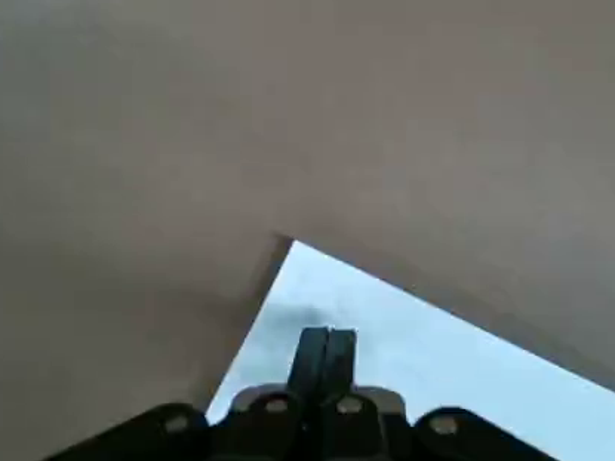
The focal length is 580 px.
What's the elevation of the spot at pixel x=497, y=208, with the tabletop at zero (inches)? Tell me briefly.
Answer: Its height is 0.0 in.
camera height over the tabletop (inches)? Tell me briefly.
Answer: The camera is at 6.4 in.
